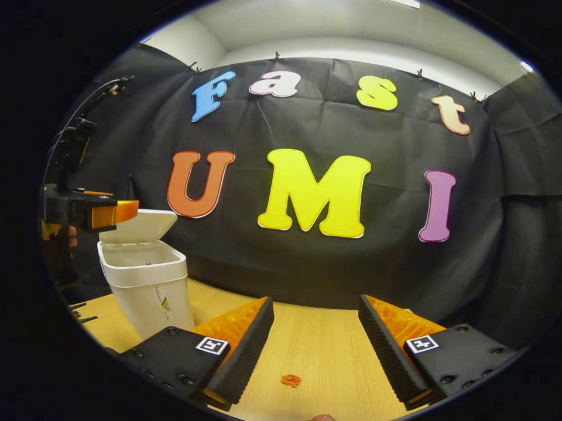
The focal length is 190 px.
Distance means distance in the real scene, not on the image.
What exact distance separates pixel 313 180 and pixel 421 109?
2.472 ft

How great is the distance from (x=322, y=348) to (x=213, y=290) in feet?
1.869

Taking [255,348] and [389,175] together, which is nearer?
[255,348]

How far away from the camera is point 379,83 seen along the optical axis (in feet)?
2.190

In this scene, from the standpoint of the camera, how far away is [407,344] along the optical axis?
0.175 ft

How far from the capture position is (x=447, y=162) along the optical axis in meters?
0.566

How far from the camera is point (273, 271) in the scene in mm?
692

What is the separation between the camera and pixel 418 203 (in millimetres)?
587

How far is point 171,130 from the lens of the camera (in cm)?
83.6

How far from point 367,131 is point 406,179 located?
281 mm

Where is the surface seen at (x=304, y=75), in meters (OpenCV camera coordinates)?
(0.075, -0.827, 0.744)

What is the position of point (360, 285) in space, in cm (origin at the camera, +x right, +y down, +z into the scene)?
(31.0, 34.5, 64.5)

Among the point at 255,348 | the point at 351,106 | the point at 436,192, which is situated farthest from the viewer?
the point at 351,106

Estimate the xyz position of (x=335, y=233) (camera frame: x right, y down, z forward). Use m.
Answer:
(0.198, 0.096, 0.652)

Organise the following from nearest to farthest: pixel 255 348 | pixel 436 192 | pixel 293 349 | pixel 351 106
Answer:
pixel 255 348 → pixel 293 349 → pixel 436 192 → pixel 351 106

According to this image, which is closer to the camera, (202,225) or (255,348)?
(255,348)

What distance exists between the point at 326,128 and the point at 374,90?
413mm

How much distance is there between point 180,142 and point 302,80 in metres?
0.719

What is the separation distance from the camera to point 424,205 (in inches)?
22.89

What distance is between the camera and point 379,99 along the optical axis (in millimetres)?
663

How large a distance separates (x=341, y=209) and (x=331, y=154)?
243 millimetres

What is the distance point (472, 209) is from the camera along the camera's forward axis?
52.3 centimetres

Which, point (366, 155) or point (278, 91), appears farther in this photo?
point (278, 91)
